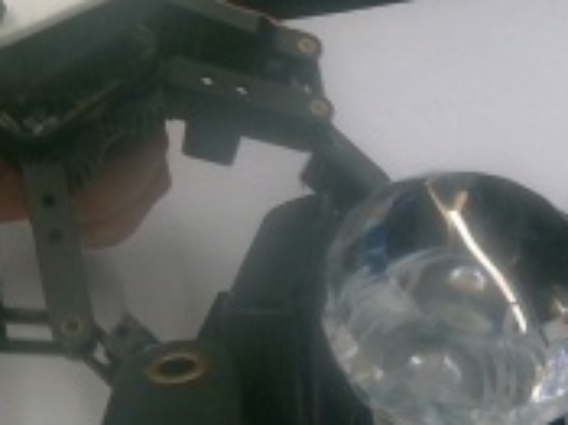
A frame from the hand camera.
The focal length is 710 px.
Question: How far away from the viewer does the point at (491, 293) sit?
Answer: The depth is 0.076 metres.

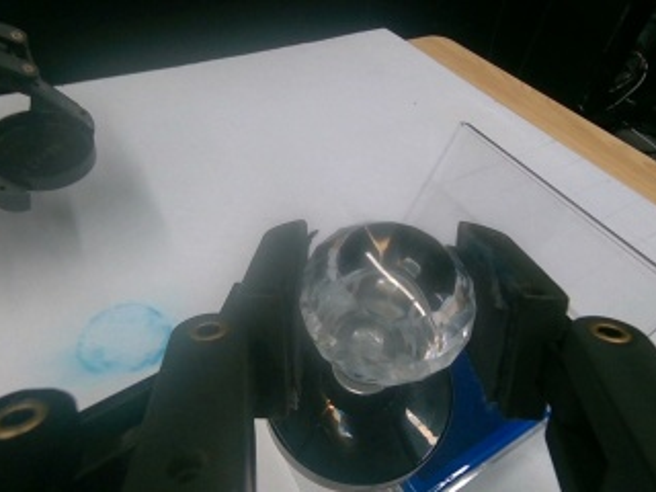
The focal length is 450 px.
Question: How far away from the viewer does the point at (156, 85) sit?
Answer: The depth is 0.434 metres.

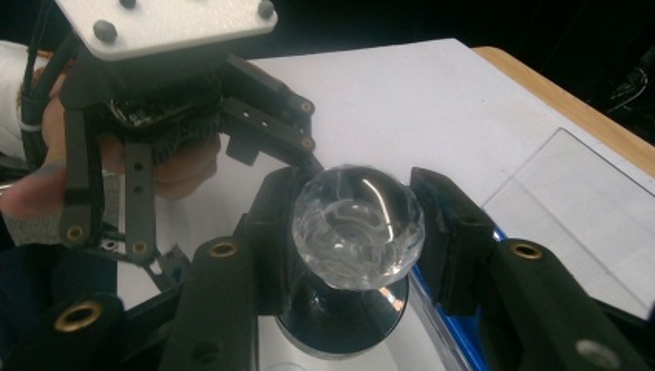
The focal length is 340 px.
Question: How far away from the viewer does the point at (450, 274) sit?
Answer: The depth is 0.081 metres.

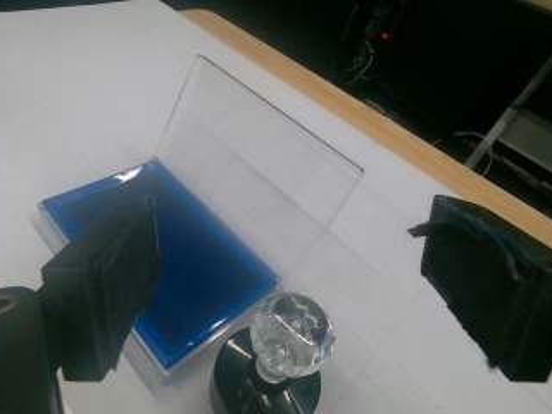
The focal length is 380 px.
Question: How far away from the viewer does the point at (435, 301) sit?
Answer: The depth is 0.270 metres.

